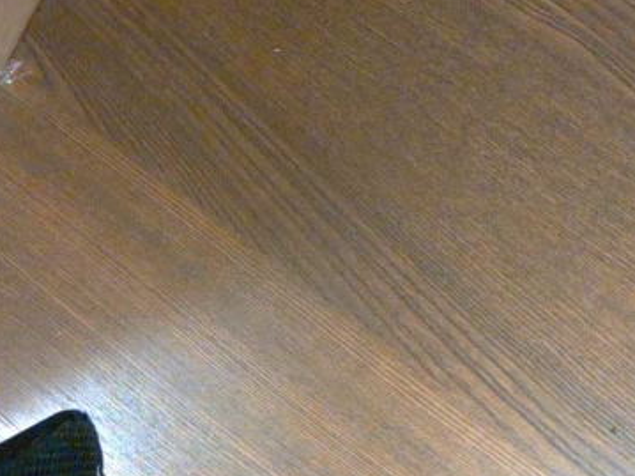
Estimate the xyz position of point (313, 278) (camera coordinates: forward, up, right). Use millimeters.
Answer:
(305, -21, -1)

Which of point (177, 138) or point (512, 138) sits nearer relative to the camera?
point (512, 138)

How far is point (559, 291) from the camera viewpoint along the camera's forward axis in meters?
0.269

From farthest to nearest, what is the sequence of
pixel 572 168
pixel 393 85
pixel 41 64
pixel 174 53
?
pixel 41 64 → pixel 174 53 → pixel 393 85 → pixel 572 168

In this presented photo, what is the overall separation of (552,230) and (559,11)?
0.104 m

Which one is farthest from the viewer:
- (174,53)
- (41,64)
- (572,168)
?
(41,64)

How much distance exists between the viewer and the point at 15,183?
13.87 inches

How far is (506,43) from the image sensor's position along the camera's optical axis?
26.7 centimetres

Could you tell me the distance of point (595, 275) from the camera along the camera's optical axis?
264mm

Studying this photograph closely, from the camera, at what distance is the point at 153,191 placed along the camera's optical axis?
32.7 cm

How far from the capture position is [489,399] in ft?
0.931

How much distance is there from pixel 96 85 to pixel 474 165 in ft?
0.693

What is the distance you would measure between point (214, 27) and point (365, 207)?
124 millimetres

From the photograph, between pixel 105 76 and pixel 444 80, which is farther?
pixel 105 76

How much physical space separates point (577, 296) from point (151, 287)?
0.228 metres

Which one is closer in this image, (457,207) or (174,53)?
(457,207)

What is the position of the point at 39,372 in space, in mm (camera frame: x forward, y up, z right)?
(360, -79, -162)

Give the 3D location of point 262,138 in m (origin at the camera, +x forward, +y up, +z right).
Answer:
(0.306, 0.052, -0.027)

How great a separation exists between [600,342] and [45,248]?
12.14 inches

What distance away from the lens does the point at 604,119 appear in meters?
0.257

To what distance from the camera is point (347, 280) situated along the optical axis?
300 millimetres

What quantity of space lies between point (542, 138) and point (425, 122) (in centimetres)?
5.7

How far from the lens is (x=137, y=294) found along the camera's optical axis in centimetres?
33.6
